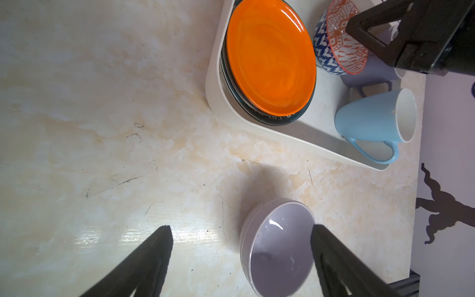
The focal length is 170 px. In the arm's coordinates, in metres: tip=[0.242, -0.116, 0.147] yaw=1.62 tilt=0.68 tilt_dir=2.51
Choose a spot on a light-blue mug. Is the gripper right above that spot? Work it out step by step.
Light-blue mug: at (380, 118)
Spot straight below the gripper: (189, 189)
Error right in the image ≈ 0.284 m
Error up in the image ≈ 0.094 m
Image right, in the arm's axes = (cos(yaw), sin(yaw)) = (cos(1.62), sin(1.62)) = (-0.049, 0.999)
Image up, in the arm's axes = (-sin(yaw), cos(yaw)) = (-0.999, -0.049)
Move = error right × image right + error up × image up = 0.284 × (-0.049, 0.999) + 0.094 × (-0.999, -0.049) = (-0.108, 0.279) m
New position = tip + move = (0.242, -0.116) + (-0.108, 0.279) = (0.134, 0.163) m
Length of the move = √((-0.108)² + 0.279²) = 0.299 m
Lined up (within 0.02 m)? 0.299 ≥ 0.02, so no
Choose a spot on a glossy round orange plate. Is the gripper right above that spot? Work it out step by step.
Glossy round orange plate: at (271, 56)
Spot straight below the gripper: (189, 189)
Error right in the image ≈ 0.105 m
Error up in the image ≈ 0.171 m
Image right, in the arm's axes = (cos(yaw), sin(yaw)) = (cos(1.62), sin(1.62)) = (-0.049, 0.999)
Image up, in the arm's axes = (-sin(yaw), cos(yaw)) = (-0.999, -0.049)
Move = error right × image right + error up × image up = 0.105 × (-0.049, 0.999) + 0.171 × (-0.999, -0.049) = (-0.176, 0.097) m
New position = tip + move = (0.242, -0.116) + (-0.176, 0.097) = (0.066, -0.019) m
Length of the move = √((-0.176)² + 0.097²) = 0.201 m
Lined up (within 0.02 m)? 0.201 ≥ 0.02, so no
